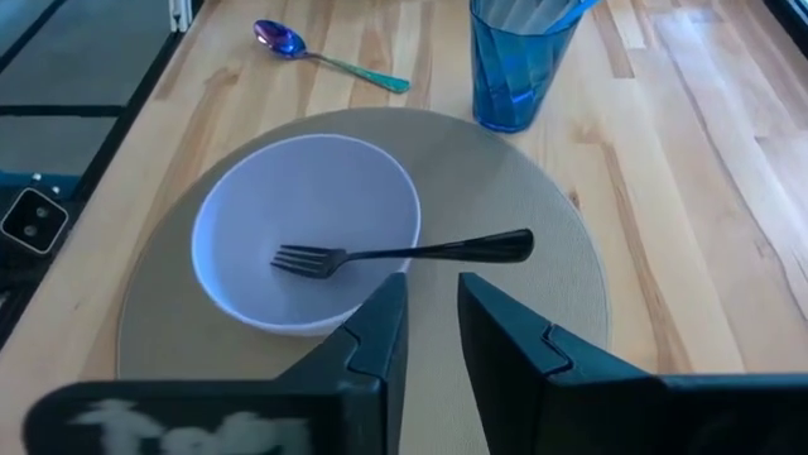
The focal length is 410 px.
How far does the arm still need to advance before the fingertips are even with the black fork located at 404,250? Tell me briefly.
The approach-axis offset between the TCP and the black fork located at 404,250 is 5.4 in.
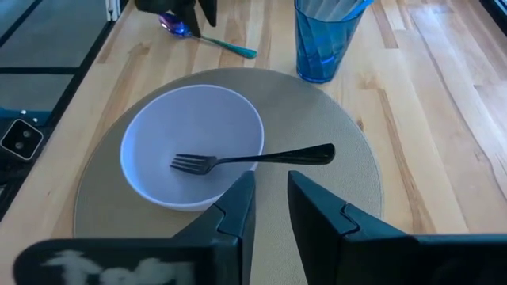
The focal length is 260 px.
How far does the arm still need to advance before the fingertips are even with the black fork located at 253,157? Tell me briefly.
The approach-axis offset between the TCP and the black fork located at 253,157 is 5.3 in.
